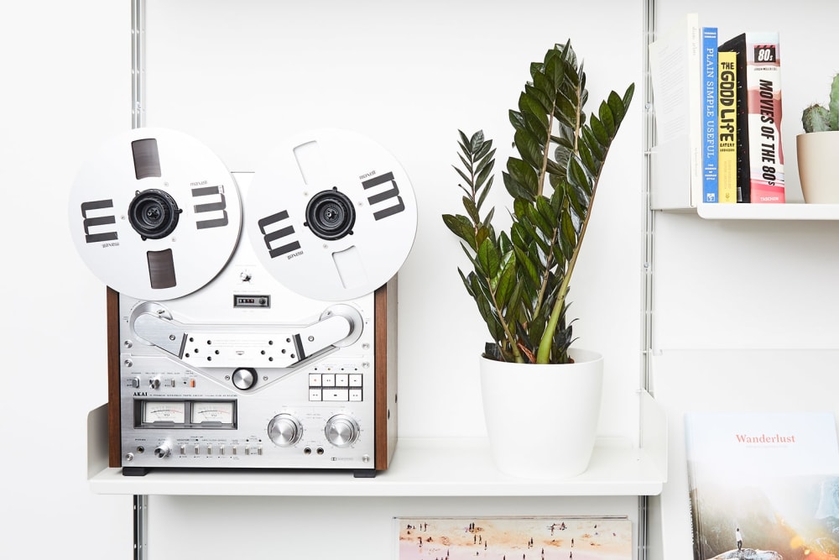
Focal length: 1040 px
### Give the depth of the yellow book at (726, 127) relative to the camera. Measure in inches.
I'd estimate 65 inches.

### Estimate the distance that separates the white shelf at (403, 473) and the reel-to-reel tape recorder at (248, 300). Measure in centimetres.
The distance is about 38 centimetres.

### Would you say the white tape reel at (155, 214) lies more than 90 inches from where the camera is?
no

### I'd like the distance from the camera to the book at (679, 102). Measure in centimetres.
170 centimetres or so.

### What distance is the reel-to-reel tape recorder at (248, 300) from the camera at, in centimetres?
Estimated at 162 centimetres.

